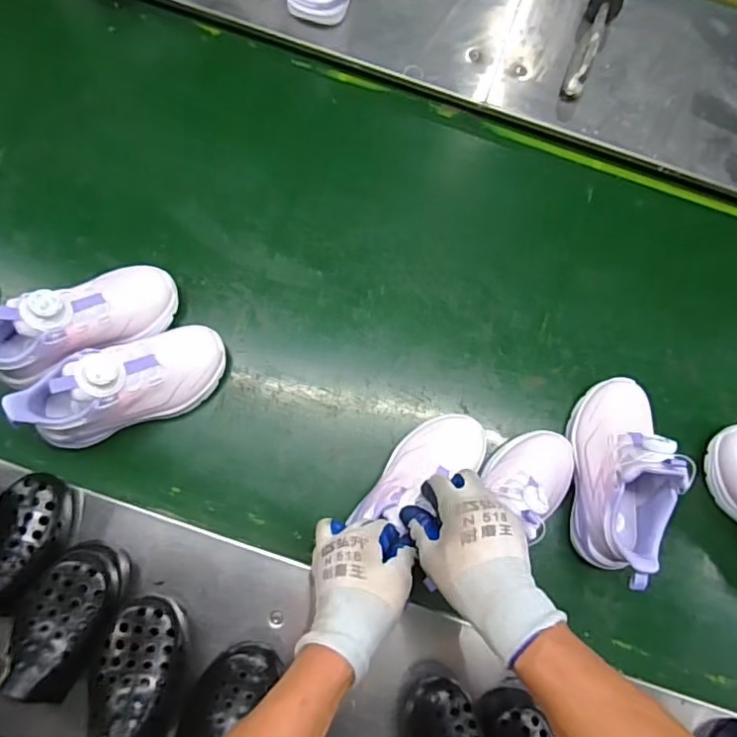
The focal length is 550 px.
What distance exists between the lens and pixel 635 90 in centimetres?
70.4

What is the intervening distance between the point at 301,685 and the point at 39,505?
320mm

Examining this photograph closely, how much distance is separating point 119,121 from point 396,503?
57.1cm

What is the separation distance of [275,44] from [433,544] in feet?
2.13

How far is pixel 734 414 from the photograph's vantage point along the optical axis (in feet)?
2.15

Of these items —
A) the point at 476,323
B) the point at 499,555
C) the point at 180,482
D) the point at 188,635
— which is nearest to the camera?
the point at 499,555

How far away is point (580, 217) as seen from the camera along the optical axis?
69.8cm

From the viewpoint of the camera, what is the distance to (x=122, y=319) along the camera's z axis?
1.881 ft

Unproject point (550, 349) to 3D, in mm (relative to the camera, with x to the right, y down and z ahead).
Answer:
(215, -19, 656)

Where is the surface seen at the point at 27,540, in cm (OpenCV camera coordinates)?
(-31.9, 16.3, 50.1)

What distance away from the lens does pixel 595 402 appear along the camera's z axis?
620 millimetres

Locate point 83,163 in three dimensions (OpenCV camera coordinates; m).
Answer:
(-0.345, -0.243, 0.685)

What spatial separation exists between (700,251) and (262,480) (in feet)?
1.99

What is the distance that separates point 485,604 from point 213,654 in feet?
0.94

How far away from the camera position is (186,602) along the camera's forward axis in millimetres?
537

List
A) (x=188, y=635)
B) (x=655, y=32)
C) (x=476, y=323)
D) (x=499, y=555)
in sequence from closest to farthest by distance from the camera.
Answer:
(x=499, y=555) → (x=188, y=635) → (x=476, y=323) → (x=655, y=32)

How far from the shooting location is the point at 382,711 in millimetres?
519

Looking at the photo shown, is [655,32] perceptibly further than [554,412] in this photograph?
Yes

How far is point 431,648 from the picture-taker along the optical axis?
1.998ft

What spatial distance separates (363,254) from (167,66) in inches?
13.75

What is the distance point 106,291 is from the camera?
57.7 cm

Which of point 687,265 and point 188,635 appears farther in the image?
point 687,265
